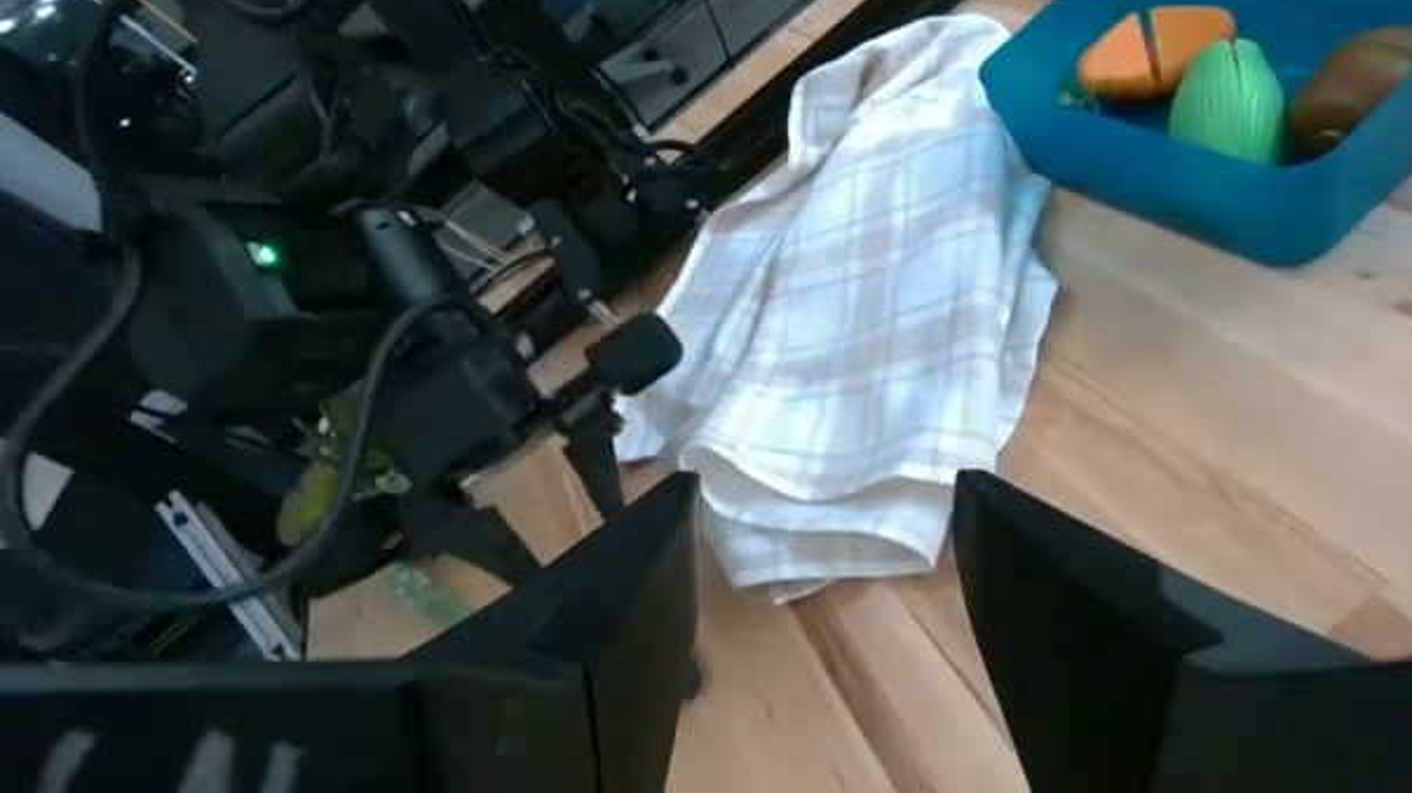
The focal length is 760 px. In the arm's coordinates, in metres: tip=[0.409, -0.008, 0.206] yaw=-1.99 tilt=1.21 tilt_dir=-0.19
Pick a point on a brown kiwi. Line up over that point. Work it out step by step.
Brown kiwi: pixel (1359, 80)
Going straight down, the gripper lands: below the image
Error right in the image: about 0.178 m
Error up in the image: about 0.238 m
Image right, in the arm's axes = (cos(yaw), sin(yaw)) = (cos(-1.99), sin(-1.99)) = (-0.407, -0.913)
Image up, in the arm's axes = (-sin(yaw), cos(yaw)) = (0.913, -0.407)
Move = error right * image right + error up * image up = 0.178 * (-0.407, -0.913) + 0.238 * (0.913, -0.407) = (0.145, -0.259) m
Goal = tip + move = (0.409, -0.008) + (0.145, -0.259) = (0.554, -0.267) m
Length of the move = sqrt(0.145^2 + (-0.259)^2) = 0.297 m
Already lined up (within 0.02 m)? 0.297 >= 0.02, so no
